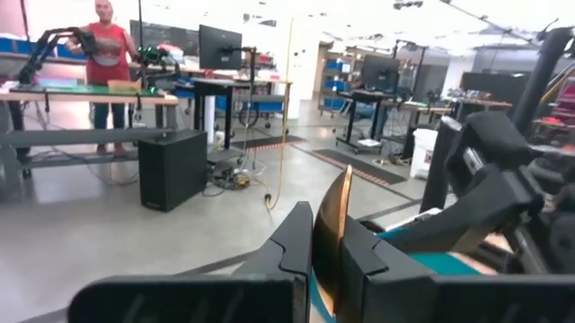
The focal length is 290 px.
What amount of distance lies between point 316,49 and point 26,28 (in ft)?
14.156

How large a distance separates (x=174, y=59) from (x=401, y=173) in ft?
10.053

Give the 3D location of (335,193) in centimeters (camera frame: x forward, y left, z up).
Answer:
(8.9, -1.4, -0.9)

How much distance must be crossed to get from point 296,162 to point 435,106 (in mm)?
2515

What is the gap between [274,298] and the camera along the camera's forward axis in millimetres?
35

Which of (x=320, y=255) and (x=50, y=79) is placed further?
(x=50, y=79)

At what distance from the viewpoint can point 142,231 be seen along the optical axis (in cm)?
202.9

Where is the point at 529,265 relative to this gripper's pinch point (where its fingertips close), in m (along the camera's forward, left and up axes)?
(0.043, -0.117, -0.035)

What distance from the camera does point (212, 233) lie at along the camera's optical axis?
2.123 m

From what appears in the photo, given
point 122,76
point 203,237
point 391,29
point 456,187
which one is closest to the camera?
point 456,187

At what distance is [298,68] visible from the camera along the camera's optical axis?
18.988ft

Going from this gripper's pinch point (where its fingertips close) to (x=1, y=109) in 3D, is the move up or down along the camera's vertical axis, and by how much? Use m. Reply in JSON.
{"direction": "up", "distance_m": 0.391}

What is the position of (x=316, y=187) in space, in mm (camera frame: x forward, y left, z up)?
(3217, -293, -253)

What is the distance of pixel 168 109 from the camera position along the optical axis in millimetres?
2631

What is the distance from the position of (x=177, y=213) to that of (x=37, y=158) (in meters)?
1.303

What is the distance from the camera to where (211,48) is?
289.8cm

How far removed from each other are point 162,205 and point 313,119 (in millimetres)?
4291

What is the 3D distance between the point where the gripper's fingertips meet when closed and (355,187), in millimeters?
3300

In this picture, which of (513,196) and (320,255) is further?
(513,196)

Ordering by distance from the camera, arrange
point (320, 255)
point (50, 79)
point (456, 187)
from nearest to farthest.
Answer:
point (320, 255) < point (456, 187) < point (50, 79)

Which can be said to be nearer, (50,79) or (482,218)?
(482,218)

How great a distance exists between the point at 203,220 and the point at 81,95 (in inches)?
52.26

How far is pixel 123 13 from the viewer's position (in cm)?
375.3

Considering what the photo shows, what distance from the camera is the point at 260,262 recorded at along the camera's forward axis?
0.206 ft

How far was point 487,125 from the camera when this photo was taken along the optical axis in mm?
186

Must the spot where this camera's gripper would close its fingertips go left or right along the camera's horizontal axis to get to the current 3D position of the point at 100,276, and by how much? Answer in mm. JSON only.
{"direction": "left", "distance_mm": 1057}

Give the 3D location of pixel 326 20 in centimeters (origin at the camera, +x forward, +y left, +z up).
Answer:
(549.6, -69.2, 273.6)
